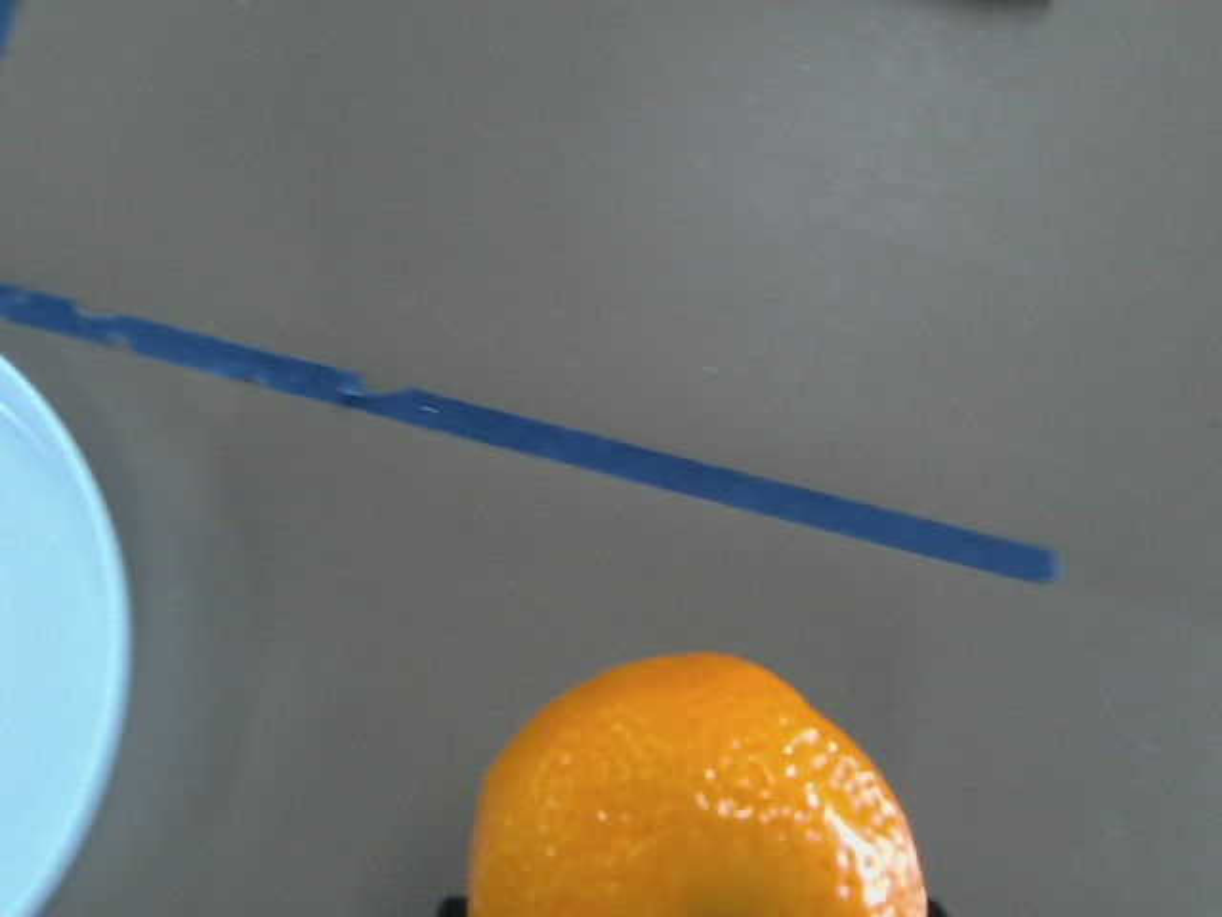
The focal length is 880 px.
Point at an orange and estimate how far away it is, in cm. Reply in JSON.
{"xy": [676, 788], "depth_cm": 13.9}
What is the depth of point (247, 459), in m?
0.237
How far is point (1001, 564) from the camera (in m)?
0.244
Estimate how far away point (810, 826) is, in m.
0.139
